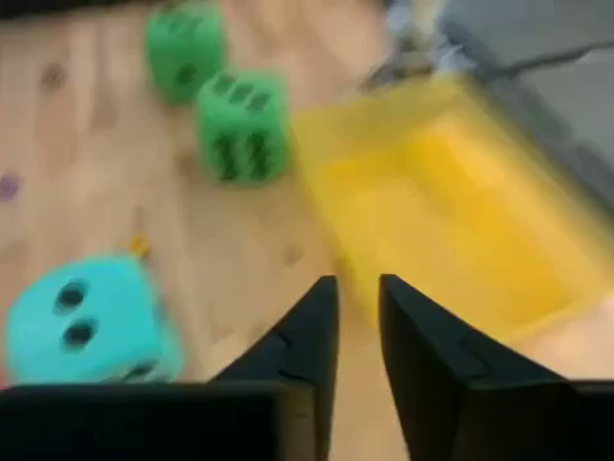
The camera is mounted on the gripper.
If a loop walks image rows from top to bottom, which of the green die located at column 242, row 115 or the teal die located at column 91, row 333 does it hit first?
the green die

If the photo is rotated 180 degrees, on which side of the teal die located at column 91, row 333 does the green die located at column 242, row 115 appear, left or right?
left

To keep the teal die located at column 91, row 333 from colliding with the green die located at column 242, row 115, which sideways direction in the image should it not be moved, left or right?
right

